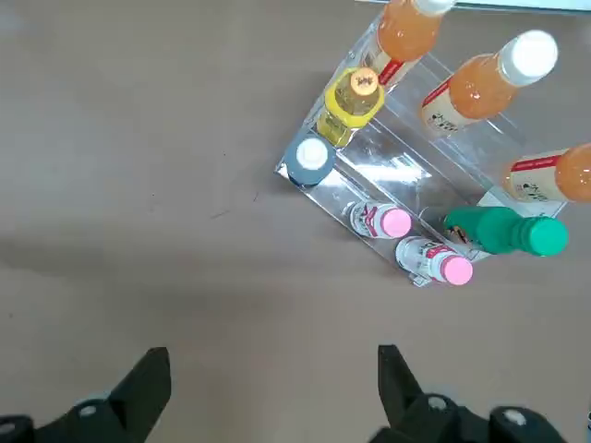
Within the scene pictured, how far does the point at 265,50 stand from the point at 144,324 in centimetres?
56.9

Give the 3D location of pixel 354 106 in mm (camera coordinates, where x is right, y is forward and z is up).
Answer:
(63, 389, 127)

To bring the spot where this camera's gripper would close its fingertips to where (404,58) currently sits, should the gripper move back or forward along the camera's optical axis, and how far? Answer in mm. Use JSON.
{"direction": "forward", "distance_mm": 217}

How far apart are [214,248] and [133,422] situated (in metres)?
0.581

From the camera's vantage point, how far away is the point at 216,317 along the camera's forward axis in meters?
0.687

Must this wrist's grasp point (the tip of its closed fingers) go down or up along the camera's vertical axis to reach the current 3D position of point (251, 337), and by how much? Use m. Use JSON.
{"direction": "down", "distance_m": 0.166}

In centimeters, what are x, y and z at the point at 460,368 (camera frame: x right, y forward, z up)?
(32.2, 69.8, -28.7)

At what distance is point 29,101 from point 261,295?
56.8cm

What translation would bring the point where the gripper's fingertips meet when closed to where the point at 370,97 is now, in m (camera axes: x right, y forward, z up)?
(0.086, 0.216, 0.186)

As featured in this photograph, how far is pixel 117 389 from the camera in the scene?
109 millimetres

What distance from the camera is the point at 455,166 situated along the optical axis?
619 millimetres

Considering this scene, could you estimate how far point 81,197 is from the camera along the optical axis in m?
0.673

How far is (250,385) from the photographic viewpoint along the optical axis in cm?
69.4

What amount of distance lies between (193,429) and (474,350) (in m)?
0.572

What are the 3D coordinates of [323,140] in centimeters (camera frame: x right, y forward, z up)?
(3.5, 46.4, 10.7)

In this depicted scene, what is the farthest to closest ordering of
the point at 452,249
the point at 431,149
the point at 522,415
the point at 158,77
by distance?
the point at 158,77, the point at 431,149, the point at 452,249, the point at 522,415

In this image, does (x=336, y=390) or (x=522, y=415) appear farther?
(x=336, y=390)

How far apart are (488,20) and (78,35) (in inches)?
30.16

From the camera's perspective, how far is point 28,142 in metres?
0.667

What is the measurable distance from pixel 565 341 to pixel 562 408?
0.135 metres

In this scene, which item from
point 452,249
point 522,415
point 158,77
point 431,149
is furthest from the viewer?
point 158,77

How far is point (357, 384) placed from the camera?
0.697 m

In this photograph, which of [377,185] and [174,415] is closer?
[377,185]

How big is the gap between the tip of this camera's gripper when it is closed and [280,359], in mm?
577

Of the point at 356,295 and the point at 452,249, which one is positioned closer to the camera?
the point at 452,249

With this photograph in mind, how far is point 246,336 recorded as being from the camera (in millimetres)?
689

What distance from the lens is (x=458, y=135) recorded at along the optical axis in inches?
18.36
